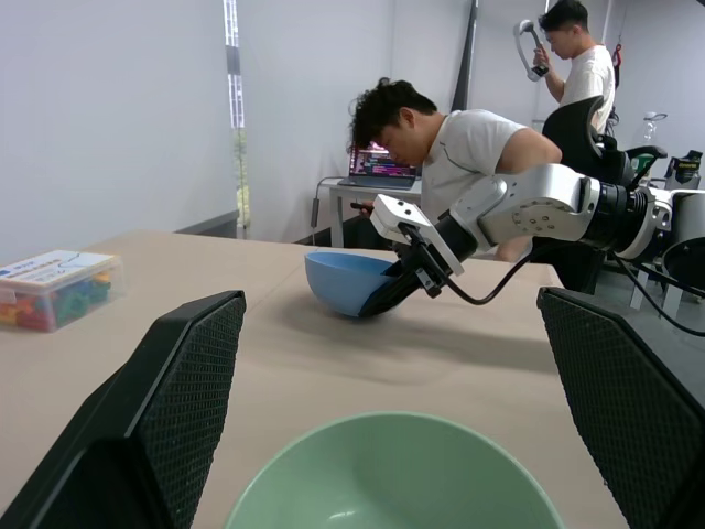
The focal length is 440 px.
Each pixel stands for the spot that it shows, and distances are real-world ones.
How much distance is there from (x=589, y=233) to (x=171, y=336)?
0.399 metres

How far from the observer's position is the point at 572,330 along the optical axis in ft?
0.290

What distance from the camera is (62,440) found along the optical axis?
0.056 m

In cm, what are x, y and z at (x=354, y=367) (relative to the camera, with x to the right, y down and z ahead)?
(0.1, 9.3, 40.5)

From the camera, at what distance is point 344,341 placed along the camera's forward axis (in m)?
0.451

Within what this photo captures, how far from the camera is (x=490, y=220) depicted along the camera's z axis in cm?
41.4

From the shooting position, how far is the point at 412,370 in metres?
0.397

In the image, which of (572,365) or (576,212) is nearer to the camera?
(572,365)

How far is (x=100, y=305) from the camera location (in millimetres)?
538

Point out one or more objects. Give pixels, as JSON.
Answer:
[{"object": "blue bowl", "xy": [349, 280]}]

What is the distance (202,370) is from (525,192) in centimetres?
36.8

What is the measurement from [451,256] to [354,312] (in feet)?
0.412

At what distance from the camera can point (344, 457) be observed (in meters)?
0.224

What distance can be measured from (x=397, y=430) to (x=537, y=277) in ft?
1.566

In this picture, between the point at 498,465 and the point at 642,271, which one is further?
the point at 642,271

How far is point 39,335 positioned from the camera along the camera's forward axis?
1.530 ft

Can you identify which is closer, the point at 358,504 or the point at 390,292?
the point at 358,504

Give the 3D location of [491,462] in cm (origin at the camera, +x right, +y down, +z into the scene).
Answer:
(6.4, 9.0, 19.9)
